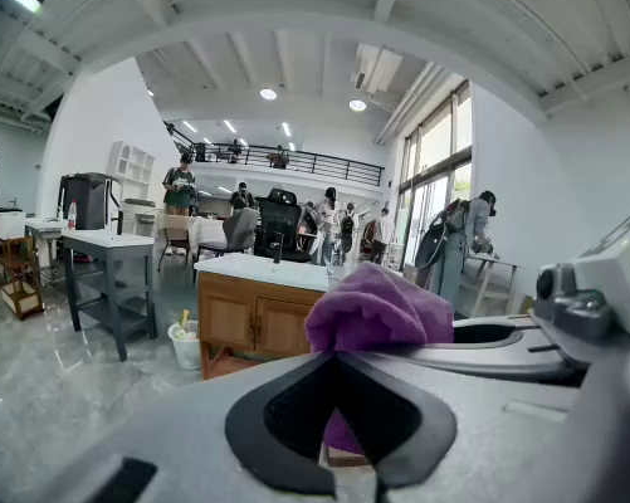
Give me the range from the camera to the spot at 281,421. 6.1 centimeters
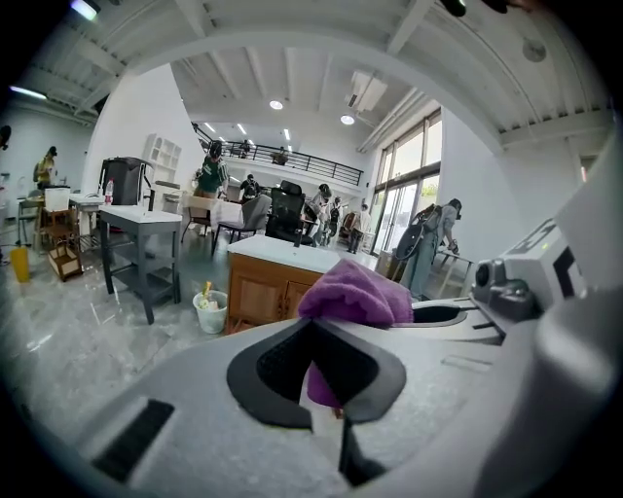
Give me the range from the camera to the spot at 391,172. 434.8 centimeters
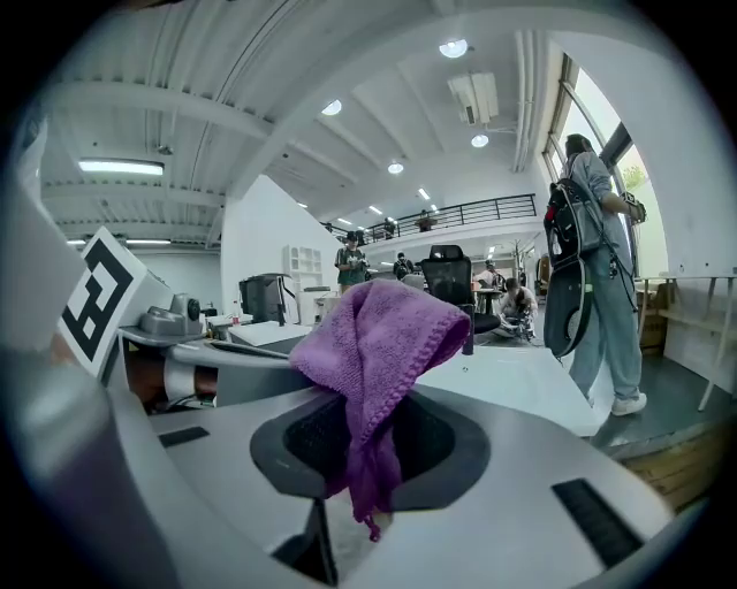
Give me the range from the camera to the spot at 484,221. 467.7 centimeters
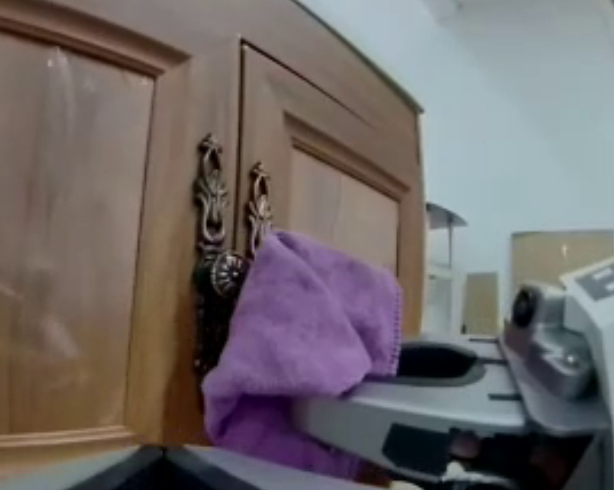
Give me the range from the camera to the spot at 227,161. 18.6 centimeters
